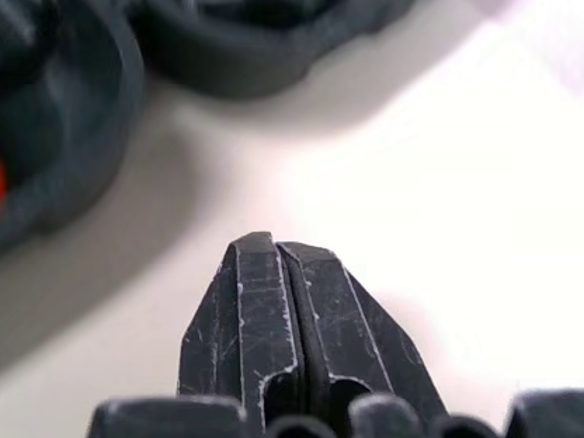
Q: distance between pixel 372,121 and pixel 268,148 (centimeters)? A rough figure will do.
The distance is about 3 cm.
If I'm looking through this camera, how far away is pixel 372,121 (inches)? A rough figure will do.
About 6 in.
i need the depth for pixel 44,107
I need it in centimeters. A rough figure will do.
The camera is 12 cm from pixel 44,107.
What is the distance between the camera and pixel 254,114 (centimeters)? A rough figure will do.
It's about 14 cm away.
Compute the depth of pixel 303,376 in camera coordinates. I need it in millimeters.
About 65 mm from the camera.
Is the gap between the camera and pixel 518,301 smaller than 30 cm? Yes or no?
Yes
